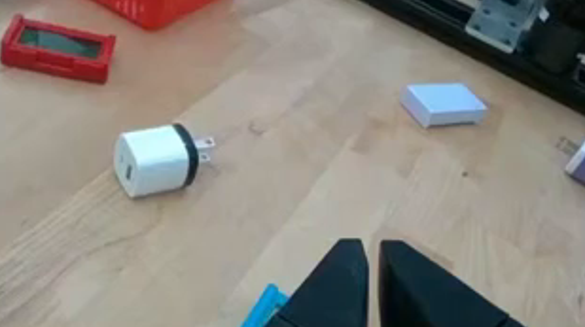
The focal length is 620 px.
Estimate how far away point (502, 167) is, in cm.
45.3
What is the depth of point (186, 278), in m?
0.29
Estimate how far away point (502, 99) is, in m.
0.54
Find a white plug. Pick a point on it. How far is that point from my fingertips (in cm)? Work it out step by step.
Where the fingertips would meet: at (370, 262), depth ≈ 11.0 cm
White plug: at (159, 154), depth ≈ 30.6 cm
Ahead = object depth − fingertip depth = 30.6 − 11.0 = 19.6 cm
Right of the fingertips ≈ -8.7 cm
Down from the fingertips ≈ -1.9 cm
Straight-line distance = √(ahead² + right² + down²) = √(19.6² + (-8.7)² + (-1.9)²) = 21.5 cm
